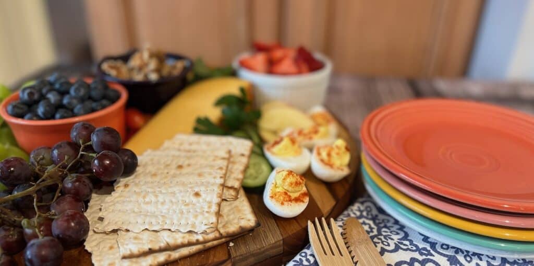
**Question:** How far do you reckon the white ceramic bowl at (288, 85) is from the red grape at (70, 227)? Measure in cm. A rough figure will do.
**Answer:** 29 centimetres

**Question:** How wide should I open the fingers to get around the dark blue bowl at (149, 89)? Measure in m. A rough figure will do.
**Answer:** 0.10 metres

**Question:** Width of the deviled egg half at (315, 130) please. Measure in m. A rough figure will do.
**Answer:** 0.03 metres

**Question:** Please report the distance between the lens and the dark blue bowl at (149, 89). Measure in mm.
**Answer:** 502 millimetres

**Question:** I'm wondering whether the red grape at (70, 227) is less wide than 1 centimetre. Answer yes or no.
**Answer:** No

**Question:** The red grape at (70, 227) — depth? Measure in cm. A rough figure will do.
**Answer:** 32 centimetres

